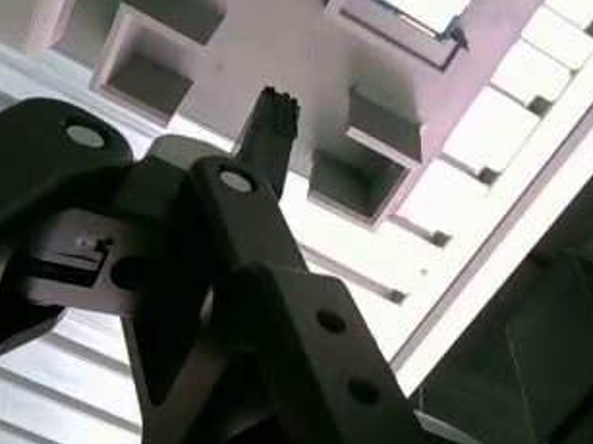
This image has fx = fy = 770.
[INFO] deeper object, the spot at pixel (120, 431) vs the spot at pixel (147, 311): the spot at pixel (120, 431)
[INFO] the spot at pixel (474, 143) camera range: 0.342 m
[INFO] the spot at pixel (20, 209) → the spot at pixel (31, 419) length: 0.402 m
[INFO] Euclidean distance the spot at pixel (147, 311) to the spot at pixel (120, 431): 0.363 m
